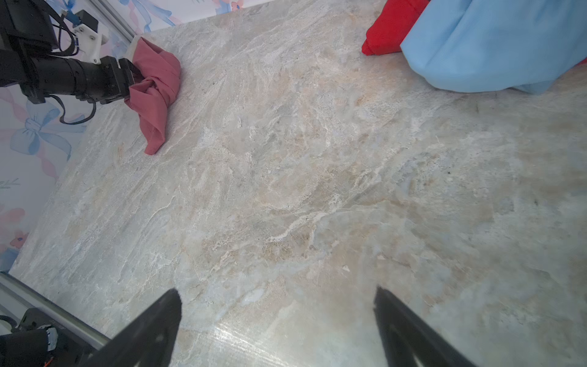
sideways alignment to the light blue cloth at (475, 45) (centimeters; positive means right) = 22.4
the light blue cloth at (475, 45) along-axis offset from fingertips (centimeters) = 20.9
